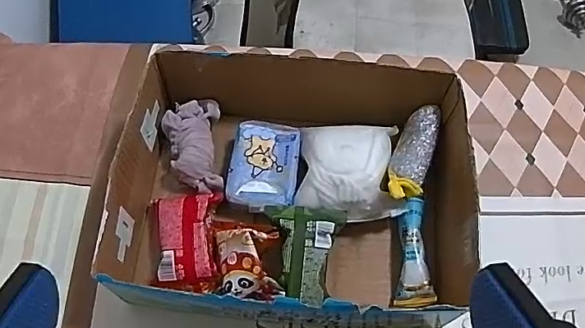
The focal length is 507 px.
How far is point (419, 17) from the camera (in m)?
1.12
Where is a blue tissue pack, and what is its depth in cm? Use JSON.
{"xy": [263, 164], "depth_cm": 54.2}
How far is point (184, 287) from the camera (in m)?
0.48
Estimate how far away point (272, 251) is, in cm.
47.7
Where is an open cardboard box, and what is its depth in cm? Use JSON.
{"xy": [464, 155], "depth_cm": 46.8}
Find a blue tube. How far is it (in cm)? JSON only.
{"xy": [413, 248], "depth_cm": 48.3}
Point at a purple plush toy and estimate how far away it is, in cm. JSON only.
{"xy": [195, 138], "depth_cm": 54.4}
